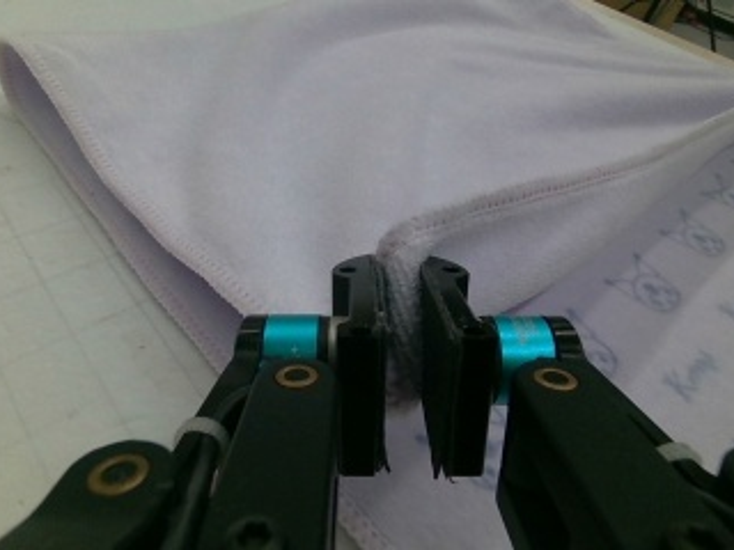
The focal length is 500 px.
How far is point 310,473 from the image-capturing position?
54 millimetres

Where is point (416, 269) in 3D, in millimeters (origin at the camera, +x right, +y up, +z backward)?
(11, 1, -109)

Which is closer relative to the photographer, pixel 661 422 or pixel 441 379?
pixel 441 379

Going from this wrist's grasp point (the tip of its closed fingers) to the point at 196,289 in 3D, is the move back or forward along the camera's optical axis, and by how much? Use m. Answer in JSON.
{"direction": "forward", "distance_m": 0.043}

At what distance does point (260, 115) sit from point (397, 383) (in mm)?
159

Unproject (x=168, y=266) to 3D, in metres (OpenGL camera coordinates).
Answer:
(-0.066, 0.003, -0.162)

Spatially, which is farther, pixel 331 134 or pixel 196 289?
pixel 331 134

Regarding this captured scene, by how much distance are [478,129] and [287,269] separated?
133mm

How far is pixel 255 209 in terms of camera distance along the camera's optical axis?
18.0cm

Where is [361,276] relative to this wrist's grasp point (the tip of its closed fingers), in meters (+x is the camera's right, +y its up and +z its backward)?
(-0.006, 0.007, 0.015)

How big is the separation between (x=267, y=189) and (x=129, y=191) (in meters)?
0.05

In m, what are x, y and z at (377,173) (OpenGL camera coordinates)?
(0.004, 0.042, -0.207)

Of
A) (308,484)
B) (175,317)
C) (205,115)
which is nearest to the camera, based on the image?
(308,484)

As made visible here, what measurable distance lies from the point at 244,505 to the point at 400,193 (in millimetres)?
163

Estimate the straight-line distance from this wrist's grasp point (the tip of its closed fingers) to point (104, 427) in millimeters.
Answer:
80

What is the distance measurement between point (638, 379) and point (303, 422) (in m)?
0.15

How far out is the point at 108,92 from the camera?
0.20 metres

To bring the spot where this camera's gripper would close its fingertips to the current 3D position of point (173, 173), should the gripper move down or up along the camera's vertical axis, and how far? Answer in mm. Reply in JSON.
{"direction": "up", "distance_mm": 45}

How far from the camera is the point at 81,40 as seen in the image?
0.689ft

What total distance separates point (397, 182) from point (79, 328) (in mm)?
128

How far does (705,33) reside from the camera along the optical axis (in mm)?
2560

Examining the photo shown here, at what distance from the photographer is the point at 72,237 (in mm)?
165

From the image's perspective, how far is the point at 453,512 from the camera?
0.414 feet

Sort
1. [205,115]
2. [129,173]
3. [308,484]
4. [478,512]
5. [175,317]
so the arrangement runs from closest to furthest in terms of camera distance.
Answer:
1. [308,484]
2. [478,512]
3. [175,317]
4. [129,173]
5. [205,115]

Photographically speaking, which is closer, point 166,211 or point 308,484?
point 308,484

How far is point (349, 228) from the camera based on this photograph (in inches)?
7.20

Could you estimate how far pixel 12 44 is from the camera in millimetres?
187
